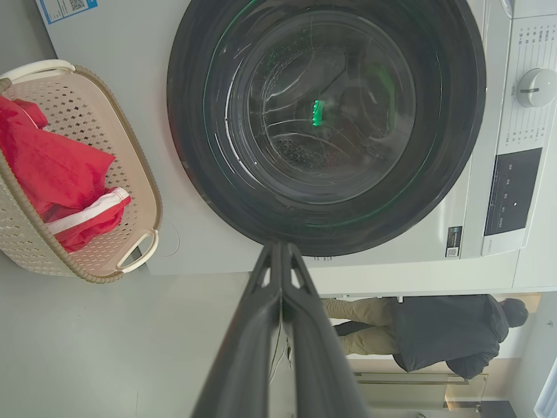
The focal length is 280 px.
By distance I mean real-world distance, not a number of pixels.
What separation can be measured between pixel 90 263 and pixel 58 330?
7.07 inches

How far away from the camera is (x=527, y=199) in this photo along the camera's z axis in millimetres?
467

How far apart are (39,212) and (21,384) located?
0.260 meters

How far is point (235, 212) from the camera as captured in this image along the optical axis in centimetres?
48.5

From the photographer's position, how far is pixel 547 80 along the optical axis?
389mm

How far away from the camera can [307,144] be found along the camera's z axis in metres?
0.493

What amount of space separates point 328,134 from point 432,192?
0.627 feet

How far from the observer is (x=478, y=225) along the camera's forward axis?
489 mm

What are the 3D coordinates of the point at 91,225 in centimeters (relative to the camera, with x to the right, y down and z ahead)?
(-25.1, 2.2, 38.0)

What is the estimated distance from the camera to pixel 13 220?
1.004 feet

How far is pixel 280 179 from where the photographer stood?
1.681 feet

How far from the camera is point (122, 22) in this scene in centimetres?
42.5

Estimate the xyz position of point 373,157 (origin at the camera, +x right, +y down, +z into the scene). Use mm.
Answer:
(161, -87, 473)

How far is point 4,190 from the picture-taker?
28.2 cm

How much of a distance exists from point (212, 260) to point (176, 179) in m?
0.181

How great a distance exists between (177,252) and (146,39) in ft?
1.255

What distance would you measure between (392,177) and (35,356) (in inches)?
24.45

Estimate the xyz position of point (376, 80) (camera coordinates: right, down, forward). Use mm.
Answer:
(149, -195, 429)
